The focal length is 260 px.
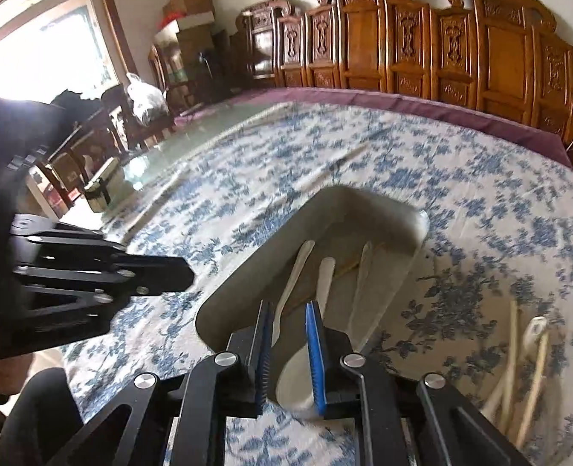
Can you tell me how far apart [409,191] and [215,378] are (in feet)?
1.116

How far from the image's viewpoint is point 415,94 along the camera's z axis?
0.986 m

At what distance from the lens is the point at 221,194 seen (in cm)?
42.0

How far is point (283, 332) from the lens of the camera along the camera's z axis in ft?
0.738

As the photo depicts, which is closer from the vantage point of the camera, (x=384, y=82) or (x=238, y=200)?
(x=238, y=200)

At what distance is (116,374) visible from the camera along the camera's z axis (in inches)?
8.37

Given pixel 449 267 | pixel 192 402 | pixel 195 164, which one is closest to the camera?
pixel 192 402

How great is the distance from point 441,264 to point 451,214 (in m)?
0.087

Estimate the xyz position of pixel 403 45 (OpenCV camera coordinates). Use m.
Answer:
(0.533, -0.869, 0.893)

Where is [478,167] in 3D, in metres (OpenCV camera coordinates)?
(0.318, -0.113, 0.343)

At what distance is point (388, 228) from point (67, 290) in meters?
0.274

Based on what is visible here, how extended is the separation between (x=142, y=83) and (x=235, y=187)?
1.855 m

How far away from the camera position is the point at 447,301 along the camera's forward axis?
0.207 m

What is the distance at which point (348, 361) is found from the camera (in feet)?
0.246

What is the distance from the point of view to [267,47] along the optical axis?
4.588 ft

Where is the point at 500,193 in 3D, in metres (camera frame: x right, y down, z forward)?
(0.316, -0.064, 0.291)

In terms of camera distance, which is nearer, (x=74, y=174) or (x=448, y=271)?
(x=448, y=271)

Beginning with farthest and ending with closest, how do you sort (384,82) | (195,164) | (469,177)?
(384,82) > (195,164) > (469,177)

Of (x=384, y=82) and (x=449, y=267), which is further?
(x=384, y=82)

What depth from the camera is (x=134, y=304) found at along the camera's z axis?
0.283m

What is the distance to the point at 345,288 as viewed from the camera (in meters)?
0.244

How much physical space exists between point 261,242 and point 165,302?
0.136 metres

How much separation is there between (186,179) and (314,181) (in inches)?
10.63
